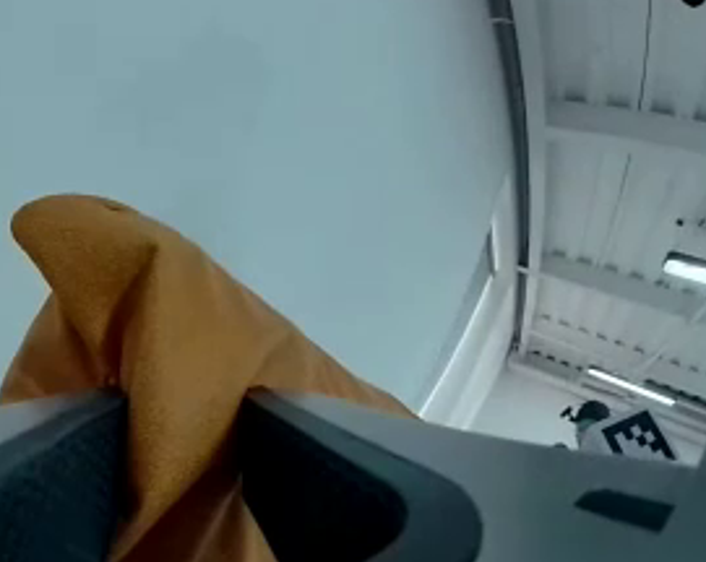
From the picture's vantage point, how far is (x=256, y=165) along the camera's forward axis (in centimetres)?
67.4

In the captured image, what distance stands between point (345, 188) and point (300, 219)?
0.170 m

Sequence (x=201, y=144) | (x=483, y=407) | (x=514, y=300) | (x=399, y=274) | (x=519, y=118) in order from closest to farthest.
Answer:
(x=201, y=144) < (x=399, y=274) < (x=519, y=118) < (x=514, y=300) < (x=483, y=407)

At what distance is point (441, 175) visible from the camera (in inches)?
58.57

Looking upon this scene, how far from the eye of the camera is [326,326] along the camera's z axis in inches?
42.74

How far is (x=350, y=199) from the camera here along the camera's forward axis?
0.987 m

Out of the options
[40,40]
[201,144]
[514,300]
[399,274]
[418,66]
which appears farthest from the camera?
[514,300]

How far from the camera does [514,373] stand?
5933 mm

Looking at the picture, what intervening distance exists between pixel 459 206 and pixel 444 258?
0.231 meters

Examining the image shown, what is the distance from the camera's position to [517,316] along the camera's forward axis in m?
4.969

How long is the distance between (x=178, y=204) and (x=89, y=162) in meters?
0.165

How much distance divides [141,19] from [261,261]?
0.499 metres

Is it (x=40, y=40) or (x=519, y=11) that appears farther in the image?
(x=519, y=11)

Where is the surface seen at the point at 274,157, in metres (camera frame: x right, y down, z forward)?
(-0.136, -0.229, 0.711)

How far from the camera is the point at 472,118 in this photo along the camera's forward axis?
5.489 feet

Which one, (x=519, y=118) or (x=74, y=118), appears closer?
(x=74, y=118)

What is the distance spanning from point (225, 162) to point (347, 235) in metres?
0.465

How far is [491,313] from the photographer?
3.927 m

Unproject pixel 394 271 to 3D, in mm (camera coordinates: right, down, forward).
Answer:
(134, -28, 1356)

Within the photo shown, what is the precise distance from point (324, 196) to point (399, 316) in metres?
0.753

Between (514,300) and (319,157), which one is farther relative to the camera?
(514,300)

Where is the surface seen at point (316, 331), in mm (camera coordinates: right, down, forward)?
(-90, 131, 1052)

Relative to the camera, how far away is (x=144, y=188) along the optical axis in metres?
0.497
